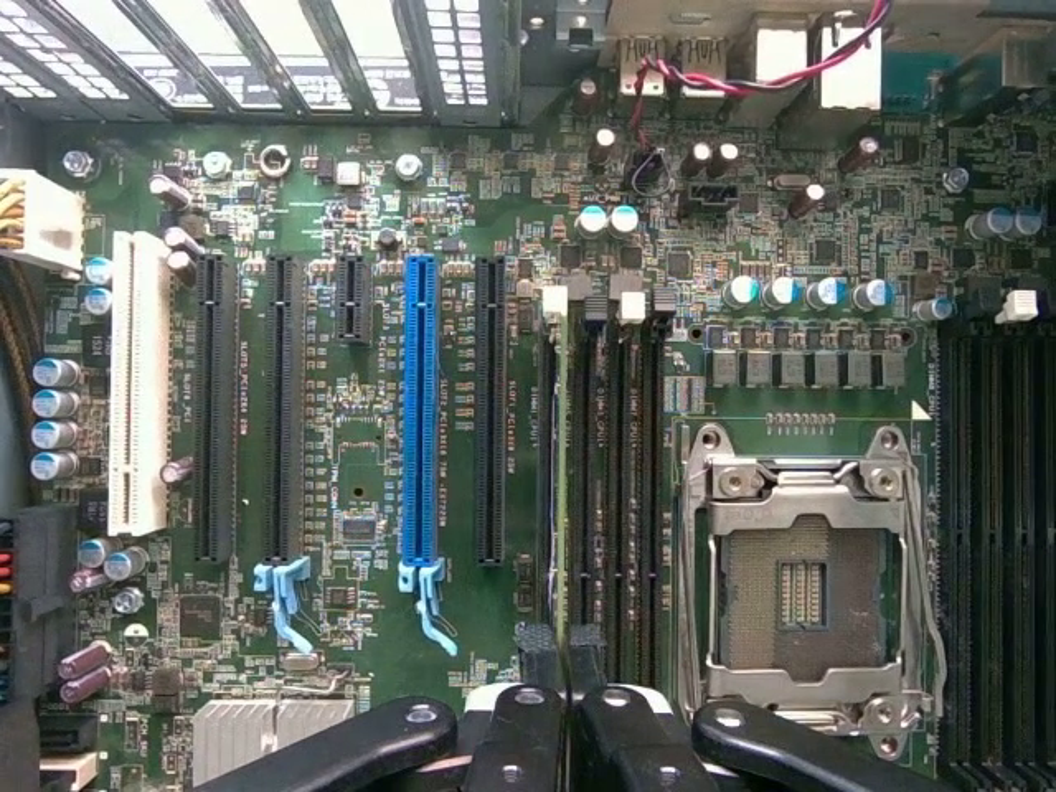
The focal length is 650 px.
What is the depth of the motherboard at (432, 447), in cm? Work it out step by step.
Real size ≈ 27.3 cm
Endpoints: (41, 455), (939, 437)
Size in the image = √((939 - 41)² + (455 - 437)²) = 898 px
Distance from the camera = focal length × real size / size in the image = 650 × 27.3 / 898 = 19.8 cm
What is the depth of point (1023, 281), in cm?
20.3
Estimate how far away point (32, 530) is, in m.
0.177
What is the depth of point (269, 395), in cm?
19.6
